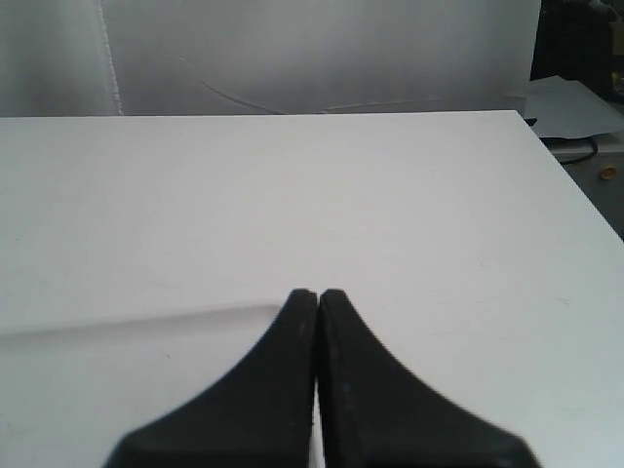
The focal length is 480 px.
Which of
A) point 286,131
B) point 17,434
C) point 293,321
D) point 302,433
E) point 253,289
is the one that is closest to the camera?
point 302,433

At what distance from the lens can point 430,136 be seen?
24.66 inches

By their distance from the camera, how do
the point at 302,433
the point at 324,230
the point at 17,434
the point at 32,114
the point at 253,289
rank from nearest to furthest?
the point at 302,433 → the point at 17,434 → the point at 253,289 → the point at 324,230 → the point at 32,114

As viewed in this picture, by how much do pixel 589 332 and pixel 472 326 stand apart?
0.081 meters

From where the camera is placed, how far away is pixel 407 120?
26.52 inches

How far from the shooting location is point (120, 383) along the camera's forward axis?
32.3cm

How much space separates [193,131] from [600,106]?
79.3cm

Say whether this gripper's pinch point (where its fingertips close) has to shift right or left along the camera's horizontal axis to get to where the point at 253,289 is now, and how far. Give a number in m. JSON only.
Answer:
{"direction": "left", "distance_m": 0.049}

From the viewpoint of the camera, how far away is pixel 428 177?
540 mm

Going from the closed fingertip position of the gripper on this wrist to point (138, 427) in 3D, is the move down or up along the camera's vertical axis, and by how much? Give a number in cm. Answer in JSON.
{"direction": "down", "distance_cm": 9.6}

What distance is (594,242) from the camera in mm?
435

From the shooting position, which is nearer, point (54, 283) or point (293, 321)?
point (293, 321)

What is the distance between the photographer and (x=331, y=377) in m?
0.081

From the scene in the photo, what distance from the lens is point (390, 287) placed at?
0.393m

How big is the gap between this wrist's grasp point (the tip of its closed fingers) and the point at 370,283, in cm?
28.2

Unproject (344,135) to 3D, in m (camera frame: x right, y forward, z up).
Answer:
(0.045, 0.640, 0.107)

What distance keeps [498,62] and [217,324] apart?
1.904 ft

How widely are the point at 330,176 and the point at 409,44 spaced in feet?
0.983

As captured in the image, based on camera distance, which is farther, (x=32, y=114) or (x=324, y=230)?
(x=32, y=114)

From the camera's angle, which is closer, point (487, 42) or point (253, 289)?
point (253, 289)

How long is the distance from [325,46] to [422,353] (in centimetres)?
53.3

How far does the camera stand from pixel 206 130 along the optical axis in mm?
668

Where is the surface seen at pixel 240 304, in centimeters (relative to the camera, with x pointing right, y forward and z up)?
(-5.6, 38.1, -7.1)

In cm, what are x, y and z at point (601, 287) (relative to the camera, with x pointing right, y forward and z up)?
(23.1, 38.6, -5.7)

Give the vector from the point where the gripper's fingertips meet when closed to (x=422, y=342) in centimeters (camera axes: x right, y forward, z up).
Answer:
(7.8, 22.4, -5.7)

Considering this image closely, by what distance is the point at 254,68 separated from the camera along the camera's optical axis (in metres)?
0.755

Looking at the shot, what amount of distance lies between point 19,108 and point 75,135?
23.4 cm
